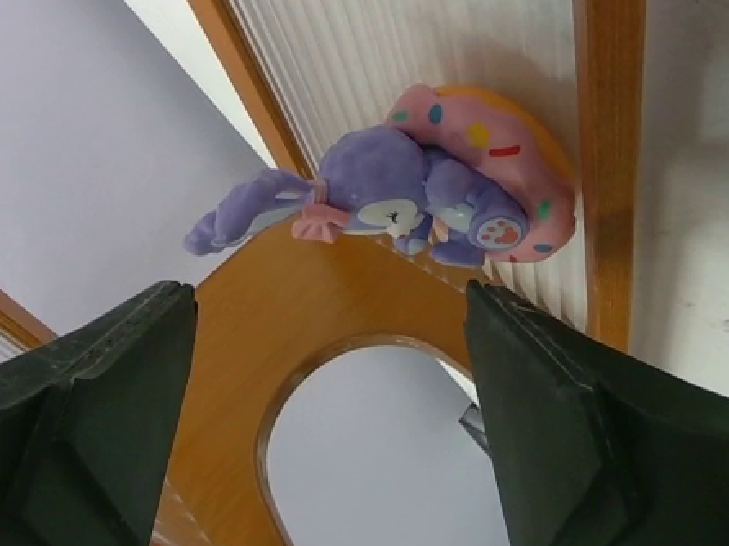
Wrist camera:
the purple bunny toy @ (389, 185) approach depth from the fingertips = 2.4 cm.
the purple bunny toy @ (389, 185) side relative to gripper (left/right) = Right.
